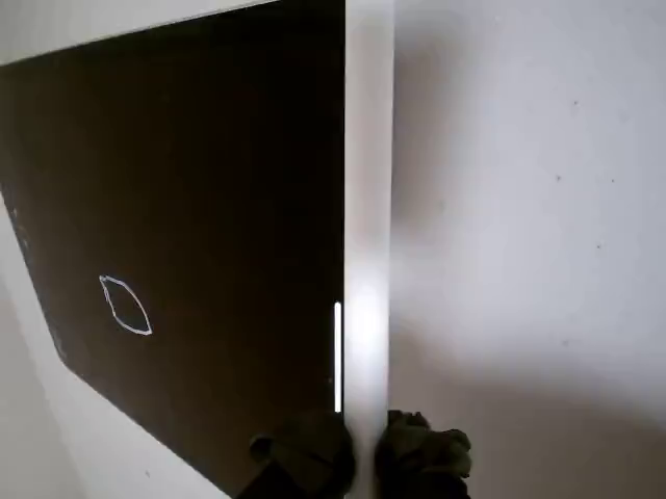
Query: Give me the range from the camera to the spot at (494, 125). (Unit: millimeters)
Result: Approx. 64 mm.
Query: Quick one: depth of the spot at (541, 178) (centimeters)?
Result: Approx. 6 cm.
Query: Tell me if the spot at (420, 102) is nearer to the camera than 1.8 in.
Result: No.
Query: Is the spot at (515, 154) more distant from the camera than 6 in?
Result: No.
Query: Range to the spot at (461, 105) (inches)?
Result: Approx. 3 in.
